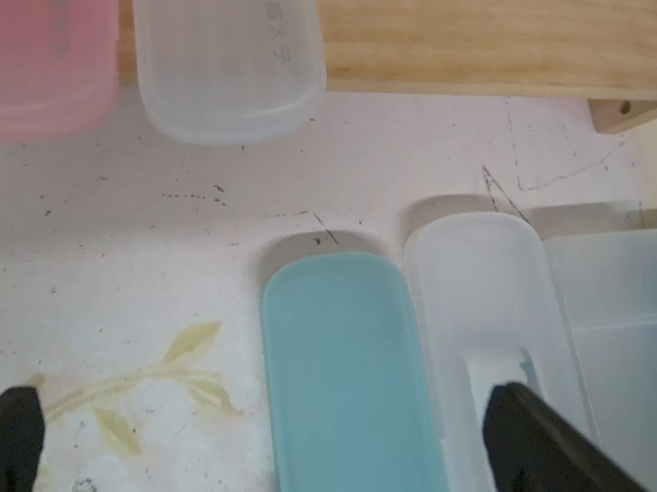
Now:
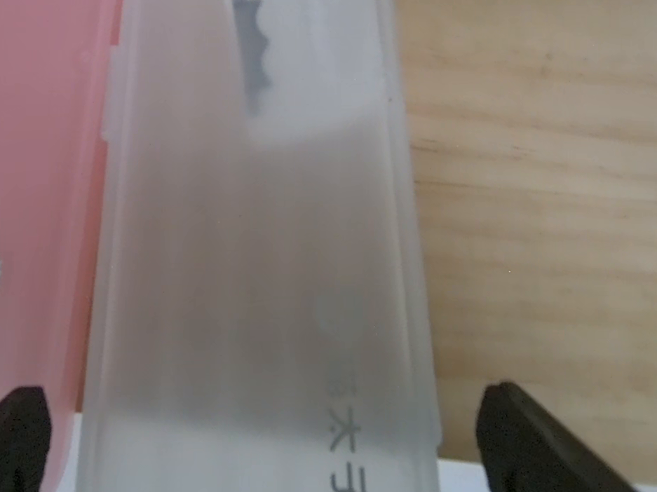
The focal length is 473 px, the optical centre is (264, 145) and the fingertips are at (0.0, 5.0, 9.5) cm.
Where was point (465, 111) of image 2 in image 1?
out of view
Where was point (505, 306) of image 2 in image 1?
[352, 8]
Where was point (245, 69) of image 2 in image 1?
out of view
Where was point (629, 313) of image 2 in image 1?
[411, 9]
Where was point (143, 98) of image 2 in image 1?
out of view
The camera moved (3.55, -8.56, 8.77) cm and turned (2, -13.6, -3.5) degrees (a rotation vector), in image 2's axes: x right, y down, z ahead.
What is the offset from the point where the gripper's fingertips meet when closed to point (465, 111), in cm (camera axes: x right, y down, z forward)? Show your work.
Same point in image 1: out of view, so can't triangulate
Estimated depth: about 13.4 cm
Right of the camera = (x - centre x) * depth / focal length = (465 - 264) * 13.4 / 473 = 5.7 cm
Down from the camera = (y - centre y) * depth / focal length = (111 - 145) * 13.4 / 473 = -1.0 cm
From the fingertips = (right, down, depth) - fingertips = (5.7, -1.0, 13.4) - (0.0, 5.0, 9.5) = (5.7, -6.0, 3.9) cm
Would closing now pinch that exact spot? no
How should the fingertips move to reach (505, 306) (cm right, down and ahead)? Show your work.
Same point in image 1: (352, 8)
Lens distortion: small, but non-square pixels can throw off triangulation
Estimated depth: about 11.8 cm
Right of the camera: about 6.0 cm
Down from the camera: about 3.8 cm
From the fingertips = (right, down, depth) - fingertips = (6.0, 3.8, 11.8) - (0.0, 5.0, 9.5) = (6.0, -1.2, 2.3) cm
Would closing now pinch that exact spot? no
